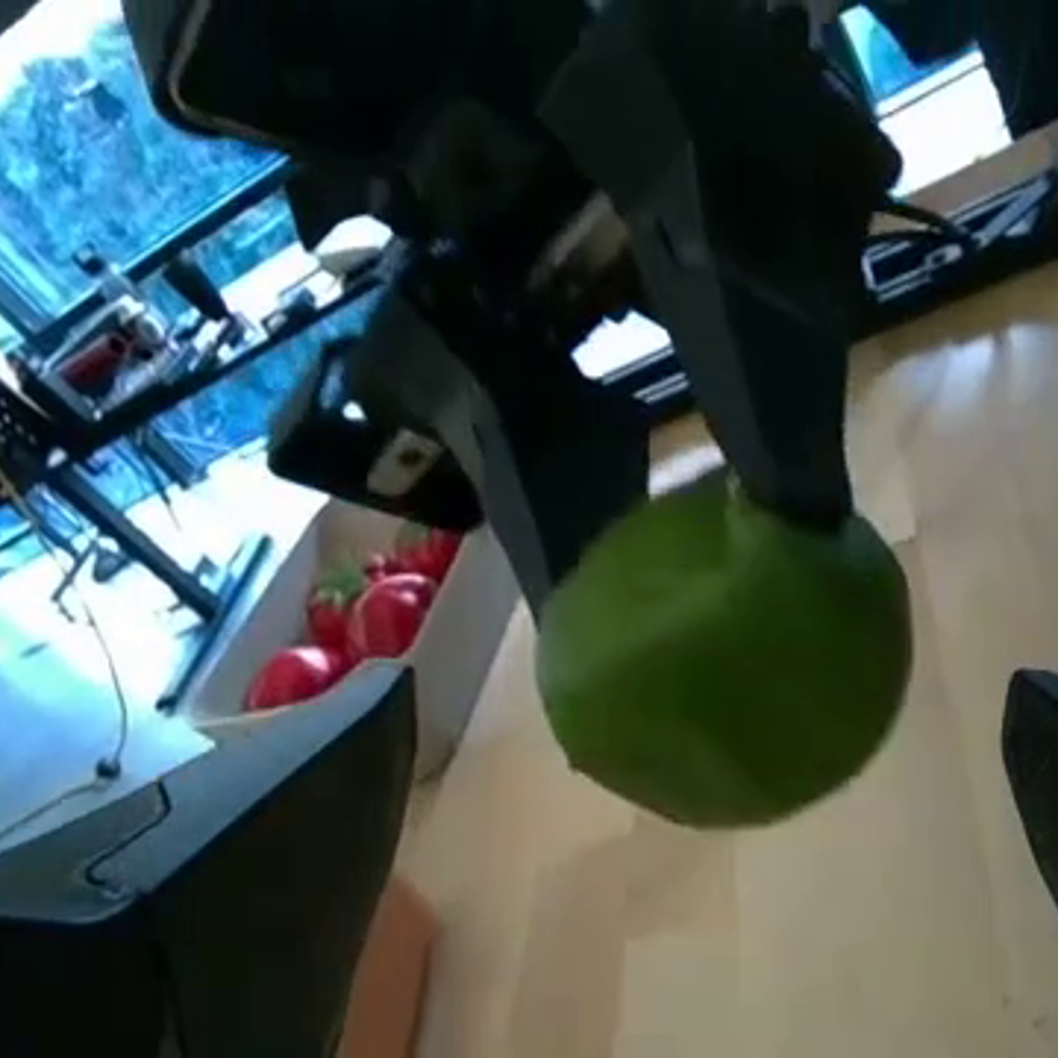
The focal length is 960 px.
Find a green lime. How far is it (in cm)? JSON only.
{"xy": [727, 621], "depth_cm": 11.2}
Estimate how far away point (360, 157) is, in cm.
17.5
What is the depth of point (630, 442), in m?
0.194
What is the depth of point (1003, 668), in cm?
36.5
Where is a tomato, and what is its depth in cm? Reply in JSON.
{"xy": [304, 671], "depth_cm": 51.1}
